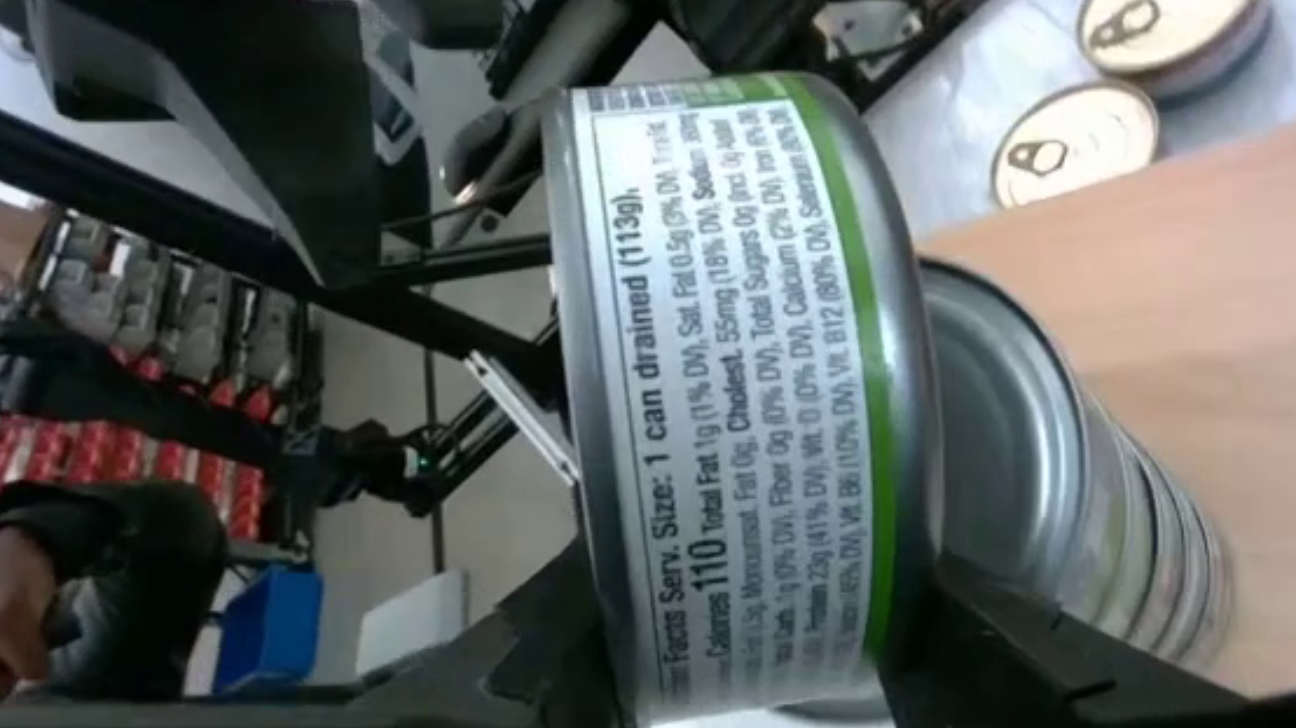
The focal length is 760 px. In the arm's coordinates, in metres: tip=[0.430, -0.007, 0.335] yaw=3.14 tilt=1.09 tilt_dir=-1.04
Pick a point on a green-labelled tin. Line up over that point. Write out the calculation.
Green-labelled tin: at (745, 389)
Spot straight below the gripper: (1152, 698)
Gap right in the image: about 0.025 m, after correcting for the viewing angle (in raw pixels, the point is left of the landing spot)
Gap up in the image: about 0.002 m
Image right, in the arm's axes = (cos(yaw), sin(yaw)) = (cos(3.14), sin(3.14)) = (-1.000, 0.002)
Image up, in the arm's axes = (-sin(yaw), cos(yaw)) = (-0.002, -1.000)
Move = gap right * image right + gap up * image up = 0.025 * (-1.000, 0.002) + 0.002 * (-0.002, -1.000) = (-0.025, -0.002) m
Target = tip + move = (0.430, -0.007) + (-0.025, -0.002) = (0.405, -0.009) m
Length of the move = sqrt((-0.025)^2 + (-0.002)^2) = 0.025 m
Lined up before the move (within 0.02 m)? 0.025 >= 0.02, so no
